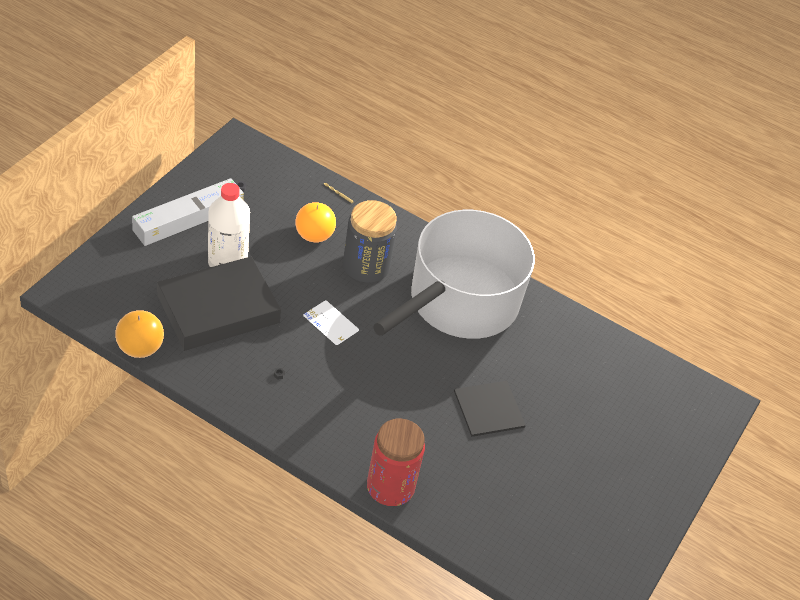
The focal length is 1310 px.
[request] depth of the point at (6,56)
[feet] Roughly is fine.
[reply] approximately 12 ft
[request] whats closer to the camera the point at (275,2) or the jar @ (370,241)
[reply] the jar @ (370,241)
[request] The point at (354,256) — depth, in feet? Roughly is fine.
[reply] approximately 7 ft
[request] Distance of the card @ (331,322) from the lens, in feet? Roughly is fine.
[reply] approximately 7 ft
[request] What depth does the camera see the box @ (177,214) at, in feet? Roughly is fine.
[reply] approximately 8 ft
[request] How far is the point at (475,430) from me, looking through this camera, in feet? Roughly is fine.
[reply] approximately 7 ft
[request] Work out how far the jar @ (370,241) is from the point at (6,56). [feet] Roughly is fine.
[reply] approximately 6 ft
